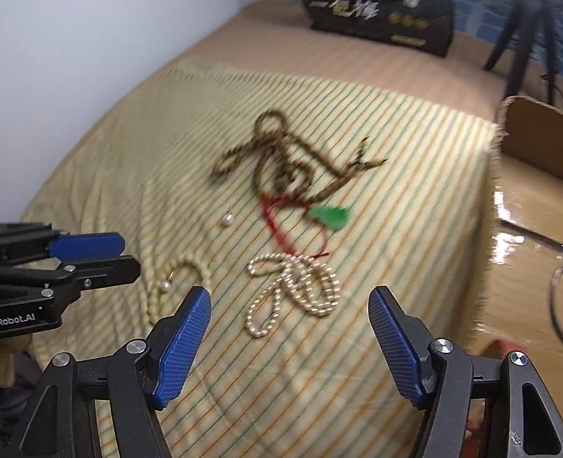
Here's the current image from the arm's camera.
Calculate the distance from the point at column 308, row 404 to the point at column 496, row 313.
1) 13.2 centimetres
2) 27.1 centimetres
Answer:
1)
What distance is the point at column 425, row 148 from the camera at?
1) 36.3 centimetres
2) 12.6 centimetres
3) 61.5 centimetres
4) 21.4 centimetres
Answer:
4)
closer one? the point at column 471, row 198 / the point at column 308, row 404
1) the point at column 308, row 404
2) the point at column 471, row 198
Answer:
1)
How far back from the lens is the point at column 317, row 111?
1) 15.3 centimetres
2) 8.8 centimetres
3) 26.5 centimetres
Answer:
3)
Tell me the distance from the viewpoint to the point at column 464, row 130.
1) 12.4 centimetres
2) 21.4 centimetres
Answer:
2)
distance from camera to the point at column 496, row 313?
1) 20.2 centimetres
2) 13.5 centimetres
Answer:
2)
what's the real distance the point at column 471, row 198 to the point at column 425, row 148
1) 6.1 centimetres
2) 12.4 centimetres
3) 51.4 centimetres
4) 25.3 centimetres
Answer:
1)
